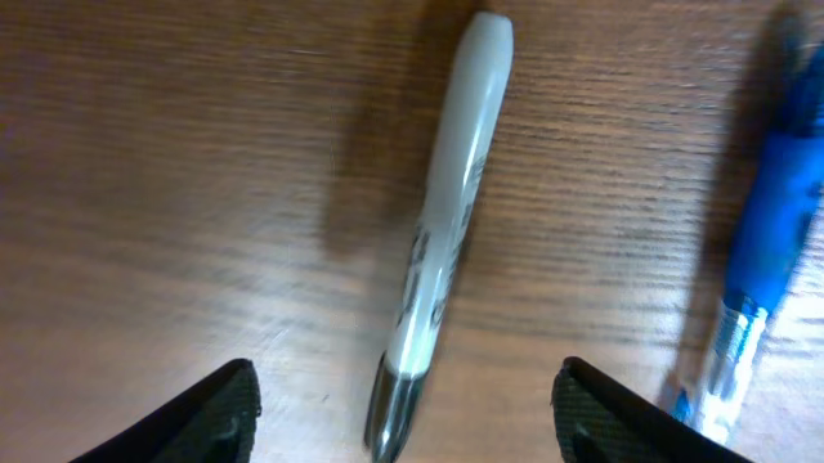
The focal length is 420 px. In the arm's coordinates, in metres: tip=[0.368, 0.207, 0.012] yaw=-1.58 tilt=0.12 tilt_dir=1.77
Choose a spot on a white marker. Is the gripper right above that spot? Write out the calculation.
White marker: at (482, 64)
Spot straight below the gripper: (414, 345)
Gap right in the picture: about 0.010 m
Gap up in the picture: about 0.066 m
Picture right, in the arm's axes = (cos(yaw), sin(yaw)) = (cos(-1.58), sin(-1.58)) = (-0.009, -1.000)
Picture up, in the arm's axes = (-sin(yaw), cos(yaw)) = (1.000, -0.009)
Move = gap right * picture right + gap up * picture up = 0.010 * (-0.009, -1.000) + 0.066 * (1.000, -0.009) = (0.066, -0.011) m
Target = tip + move = (0.368, 0.207) + (0.066, -0.011) = (0.434, 0.196) m
Length of the move = sqrt(0.066^2 + (-0.011)^2) = 0.067 m
Lined up (within 0.02 m)? 0.067 >= 0.02, so no
